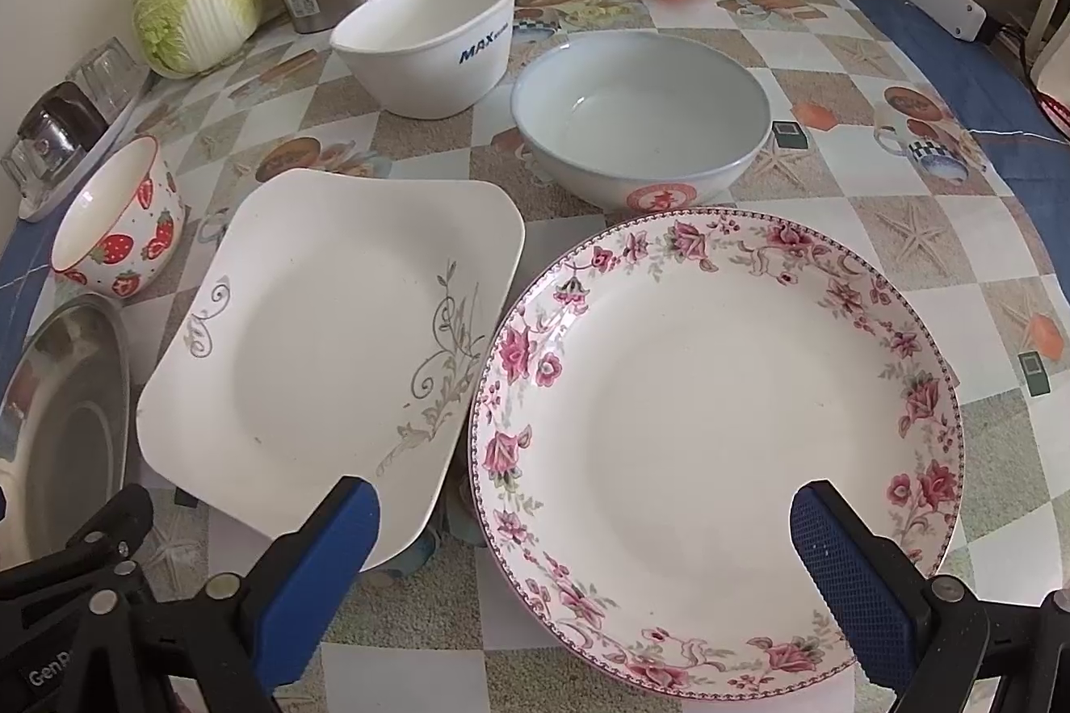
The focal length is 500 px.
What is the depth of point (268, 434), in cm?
18.2
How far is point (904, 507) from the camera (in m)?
0.150
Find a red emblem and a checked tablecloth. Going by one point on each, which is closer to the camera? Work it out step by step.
Red emblem: at (664, 198), depth ≈ 18.1 cm
Checked tablecloth: at (936, 268), depth ≈ 21.0 cm
Comparison: 18.1 < 21.0
Answer: red emblem
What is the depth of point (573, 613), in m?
0.136
